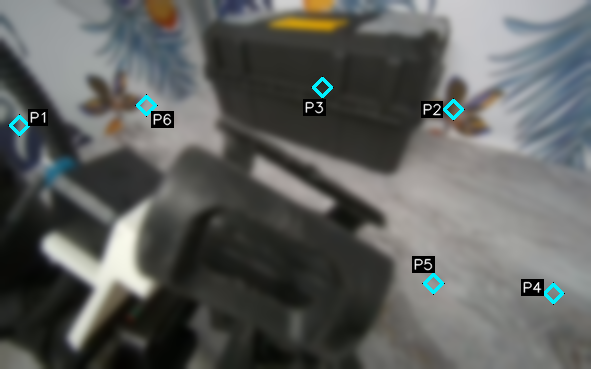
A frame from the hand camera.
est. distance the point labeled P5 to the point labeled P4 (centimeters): 11.7
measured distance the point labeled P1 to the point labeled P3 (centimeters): 60.6
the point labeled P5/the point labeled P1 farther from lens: point labeled P1
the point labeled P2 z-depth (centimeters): 45.8
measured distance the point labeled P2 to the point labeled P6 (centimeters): 75.8
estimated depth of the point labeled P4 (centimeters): 24.4
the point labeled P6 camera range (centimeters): 62.8
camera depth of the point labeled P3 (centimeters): 34.5
